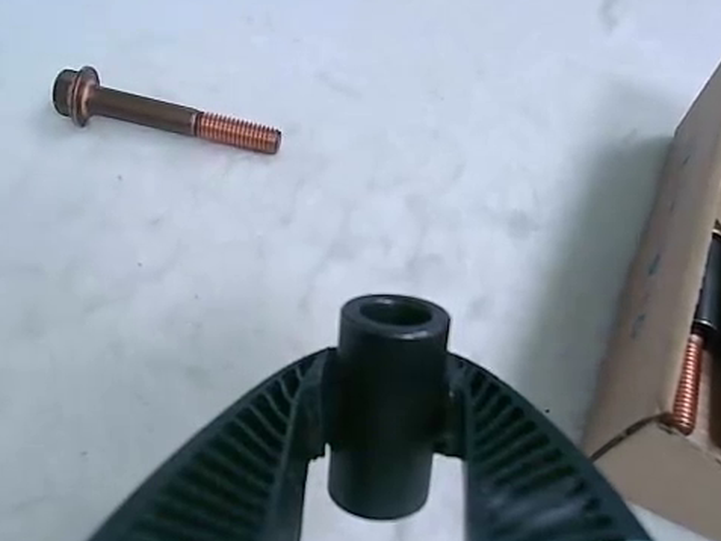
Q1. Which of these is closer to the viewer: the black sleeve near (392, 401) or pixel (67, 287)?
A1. black sleeve near (392, 401)

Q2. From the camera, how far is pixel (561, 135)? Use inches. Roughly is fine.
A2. 10

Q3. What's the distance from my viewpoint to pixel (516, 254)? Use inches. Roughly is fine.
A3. 9

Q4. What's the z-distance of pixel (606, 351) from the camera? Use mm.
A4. 207

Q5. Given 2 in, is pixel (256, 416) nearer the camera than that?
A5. no

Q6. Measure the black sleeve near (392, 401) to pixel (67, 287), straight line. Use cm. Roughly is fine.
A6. 13

